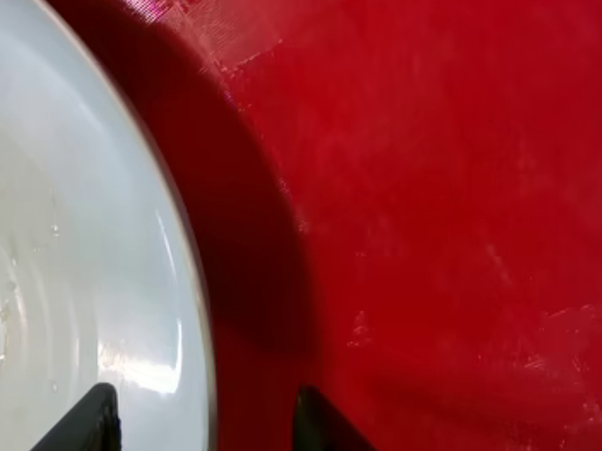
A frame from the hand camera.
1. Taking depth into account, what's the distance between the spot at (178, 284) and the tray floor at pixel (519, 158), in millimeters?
65
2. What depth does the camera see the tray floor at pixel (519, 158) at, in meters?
0.10
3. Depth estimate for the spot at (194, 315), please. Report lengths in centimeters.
11
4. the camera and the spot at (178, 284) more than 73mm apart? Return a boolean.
True
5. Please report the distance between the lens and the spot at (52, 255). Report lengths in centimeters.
12
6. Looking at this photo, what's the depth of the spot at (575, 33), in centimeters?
9
